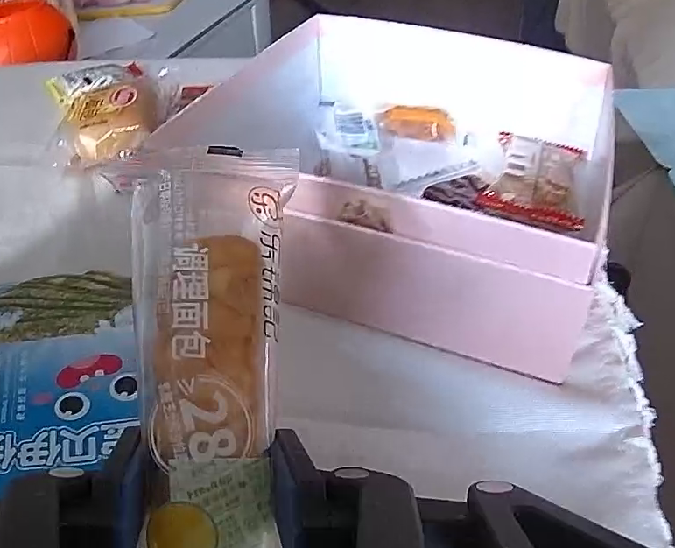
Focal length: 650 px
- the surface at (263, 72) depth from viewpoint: 35.8 centimetres
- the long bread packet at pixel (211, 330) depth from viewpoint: 11.7 centimetres
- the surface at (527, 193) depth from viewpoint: 31.7 centimetres
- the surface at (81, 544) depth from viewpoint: 8.0 centimetres
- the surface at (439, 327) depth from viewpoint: 26.3 centimetres
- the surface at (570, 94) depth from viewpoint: 37.2 centimetres
